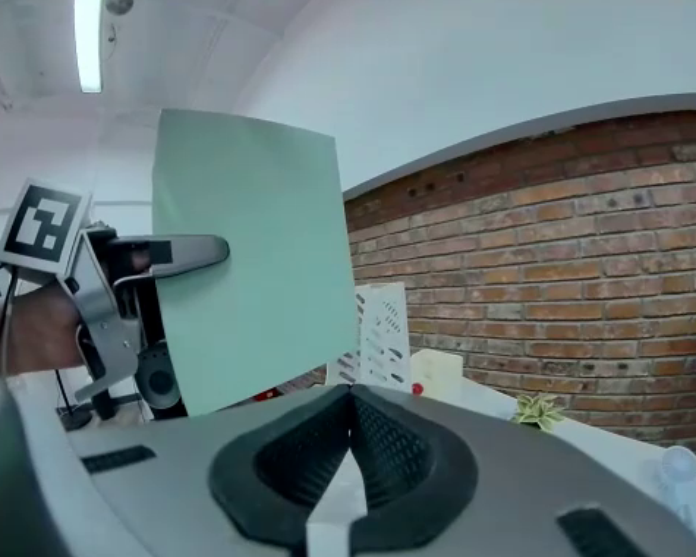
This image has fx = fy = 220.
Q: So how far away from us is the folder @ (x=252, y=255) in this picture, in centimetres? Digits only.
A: 22.3
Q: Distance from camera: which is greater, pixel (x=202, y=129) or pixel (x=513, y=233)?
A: pixel (x=513, y=233)
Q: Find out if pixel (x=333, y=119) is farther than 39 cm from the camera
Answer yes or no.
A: Yes.
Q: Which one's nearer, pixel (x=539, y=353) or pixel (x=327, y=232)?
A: pixel (x=327, y=232)
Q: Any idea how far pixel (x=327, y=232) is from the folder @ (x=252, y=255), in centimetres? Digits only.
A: 10.7
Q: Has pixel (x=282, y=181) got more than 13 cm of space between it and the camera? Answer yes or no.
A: Yes.
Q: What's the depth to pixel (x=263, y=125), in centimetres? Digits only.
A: 22.9
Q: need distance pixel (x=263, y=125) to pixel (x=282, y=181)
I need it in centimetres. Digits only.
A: 7.6
